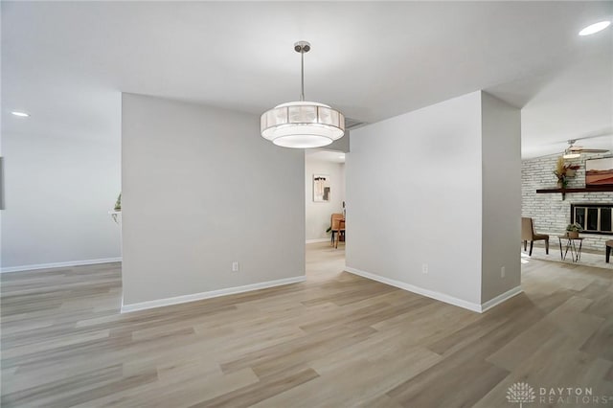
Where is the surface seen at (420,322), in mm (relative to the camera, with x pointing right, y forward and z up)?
(1261, 2844, -1303)

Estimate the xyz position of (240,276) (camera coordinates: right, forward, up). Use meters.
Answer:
(-0.98, 3.85, -1.08)

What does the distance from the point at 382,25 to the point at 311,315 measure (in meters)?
2.90

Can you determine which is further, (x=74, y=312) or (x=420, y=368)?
(x=74, y=312)

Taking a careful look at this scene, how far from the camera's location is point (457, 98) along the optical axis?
10.8ft

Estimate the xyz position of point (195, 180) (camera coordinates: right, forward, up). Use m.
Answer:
(-1.52, 3.54, 0.32)

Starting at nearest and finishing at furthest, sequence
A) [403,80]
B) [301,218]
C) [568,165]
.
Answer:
1. [403,80]
2. [301,218]
3. [568,165]

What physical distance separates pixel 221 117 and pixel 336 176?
18.9ft

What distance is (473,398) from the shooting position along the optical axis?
172 cm

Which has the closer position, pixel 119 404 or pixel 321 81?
pixel 119 404

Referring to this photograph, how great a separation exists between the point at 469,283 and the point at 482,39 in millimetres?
2615

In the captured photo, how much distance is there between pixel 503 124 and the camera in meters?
3.43

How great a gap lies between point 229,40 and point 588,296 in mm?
5396

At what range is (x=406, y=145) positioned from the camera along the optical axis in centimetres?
393

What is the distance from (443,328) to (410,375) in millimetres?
973

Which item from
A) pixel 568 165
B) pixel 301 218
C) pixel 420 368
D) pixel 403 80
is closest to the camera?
pixel 420 368

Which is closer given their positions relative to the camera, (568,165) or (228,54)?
(228,54)

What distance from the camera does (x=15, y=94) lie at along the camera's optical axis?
314 cm

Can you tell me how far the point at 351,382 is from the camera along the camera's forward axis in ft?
6.21

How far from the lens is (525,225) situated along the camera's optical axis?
19.6 ft

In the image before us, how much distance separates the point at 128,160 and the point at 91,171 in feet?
11.4

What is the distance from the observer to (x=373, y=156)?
176 inches

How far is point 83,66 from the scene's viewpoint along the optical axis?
2.51m
